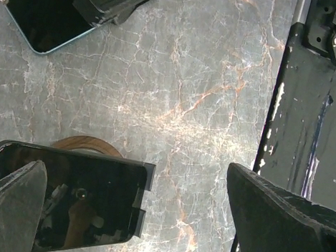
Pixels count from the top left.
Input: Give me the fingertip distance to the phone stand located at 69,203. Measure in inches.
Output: about 3.6 inches
